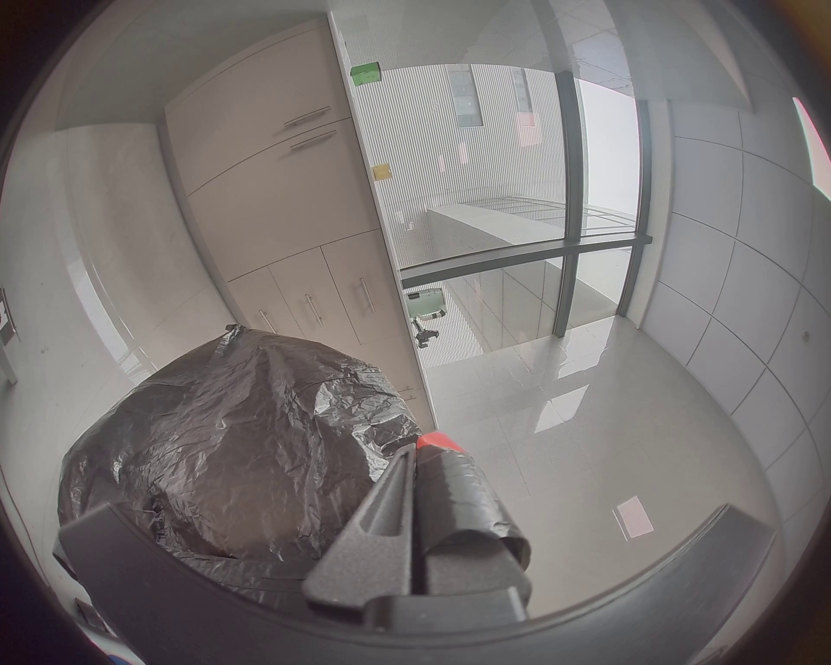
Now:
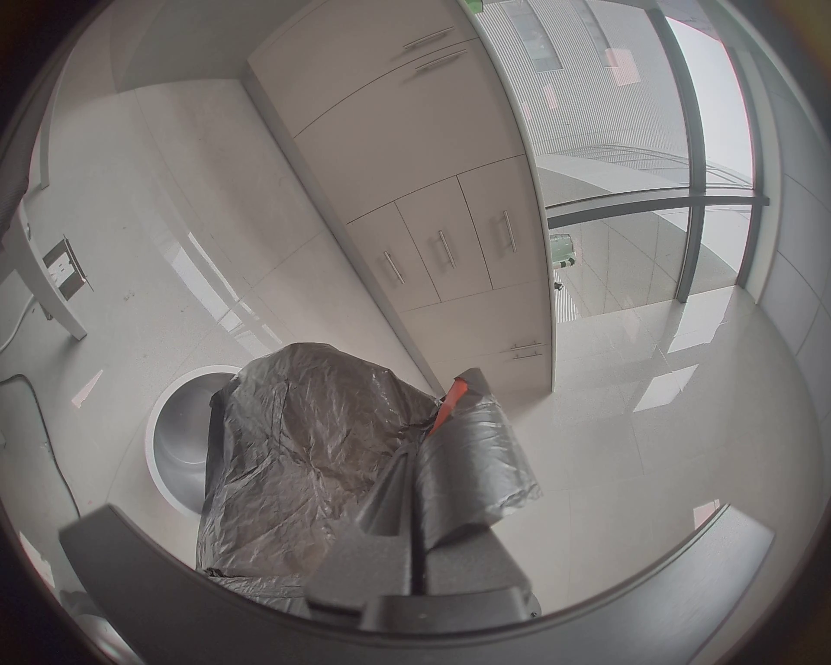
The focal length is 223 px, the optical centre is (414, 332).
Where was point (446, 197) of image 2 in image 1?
[311, 265]
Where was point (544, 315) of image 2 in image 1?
[411, 364]
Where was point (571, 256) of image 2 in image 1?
[443, 308]
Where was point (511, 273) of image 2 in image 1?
[374, 330]
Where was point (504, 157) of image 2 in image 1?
[361, 231]
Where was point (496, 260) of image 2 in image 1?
[359, 319]
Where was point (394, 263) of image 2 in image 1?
[270, 320]
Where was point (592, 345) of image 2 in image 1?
[473, 383]
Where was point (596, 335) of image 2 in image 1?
[477, 373]
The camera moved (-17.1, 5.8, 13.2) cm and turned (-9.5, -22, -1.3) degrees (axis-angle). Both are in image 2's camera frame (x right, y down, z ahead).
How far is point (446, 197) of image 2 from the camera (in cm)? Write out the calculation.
In image 1: (311, 265)
Lens distortion: too large to triangulate
Estimated depth ≈ 65.5 cm
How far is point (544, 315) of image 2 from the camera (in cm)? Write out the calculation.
In image 1: (411, 364)
Lens distortion: too large to triangulate
Estimated depth ≈ 87.9 cm
